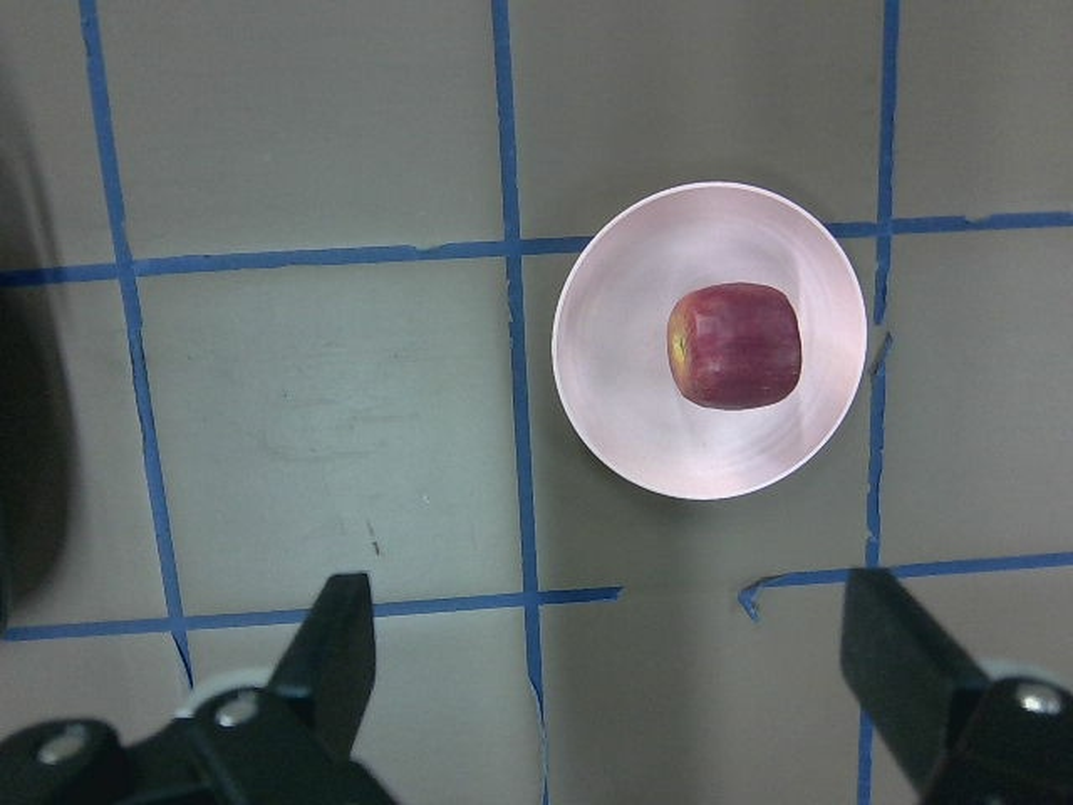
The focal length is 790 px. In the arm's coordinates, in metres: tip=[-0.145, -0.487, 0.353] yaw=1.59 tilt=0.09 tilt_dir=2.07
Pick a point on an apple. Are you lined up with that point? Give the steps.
Apple: at (736, 346)
Going straight down, the gripper lands at: (539, 370)
Error right in the picture ≈ 0.105 m
Error up in the picture ≈ 0.021 m
Picture right, in the arm's axes = (cos(yaw), sin(yaw)) = (cos(1.59), sin(1.59)) = (-0.019, 1.000)
Picture up, in the arm's axes = (-sin(yaw), cos(yaw)) = (-1.000, -0.019)
Move = error right × picture right + error up × picture up = 0.105 × (-0.019, 1.000) + 0.021 × (-1.000, -0.019) = (-0.023, 0.105) m
Goal = tip + move = (-0.145, -0.487) + (-0.023, 0.105) = (-0.168, -0.382) m
Length of the move = √((-0.023)² + 0.105²) = 0.107 m
Lined up (within 0.02 m)? 0.107 ≥ 0.02, so no
